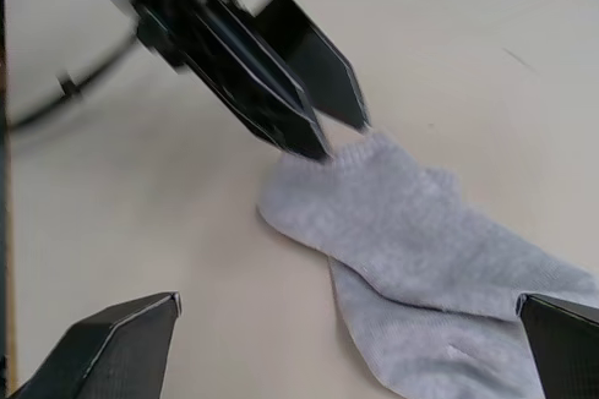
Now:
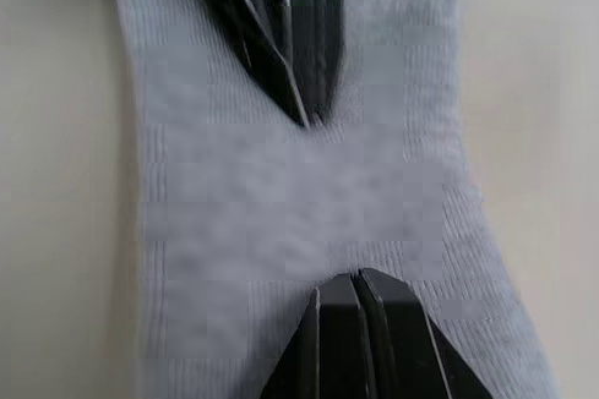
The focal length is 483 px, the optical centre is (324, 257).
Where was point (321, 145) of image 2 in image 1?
[422, 249]
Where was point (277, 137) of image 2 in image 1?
[401, 251]
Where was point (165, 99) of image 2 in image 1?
[350, 246]
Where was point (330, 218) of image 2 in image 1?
[433, 281]
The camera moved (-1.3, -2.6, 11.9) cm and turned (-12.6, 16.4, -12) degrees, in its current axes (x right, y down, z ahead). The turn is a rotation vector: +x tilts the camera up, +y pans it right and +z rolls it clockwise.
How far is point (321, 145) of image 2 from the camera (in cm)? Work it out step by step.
Same point in image 1: (422, 249)
Lens distortion: small
With the camera's turn undone = (422, 249) rotated by (12.6, -16.4, 12) degrees = (294, 148)
Disparity in x = 294 − 321 = -27 px
Pixels from centre = 294 − 324 = -30 px
Depth = (focal length × move right − pixels from centre × move ahead) ÷ disparity = (483 × (-1.3) − (-30) × 11.9) ÷ (-27) = (-627.9 − (-357)) ÷ (-27) = -270.9 ÷ (-27) = 10.0 cm
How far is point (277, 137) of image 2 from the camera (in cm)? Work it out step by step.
Same point in image 1: (401, 251)
Lens distortion: small
With the camera's turn undone = (401, 251) rotated by (12.6, -16.4, 12) degrees = (273, 145)
Disparity in y = 145 − 137 = 8 px, too small to triangulate
Depth by eye ≈ 10.6 cm
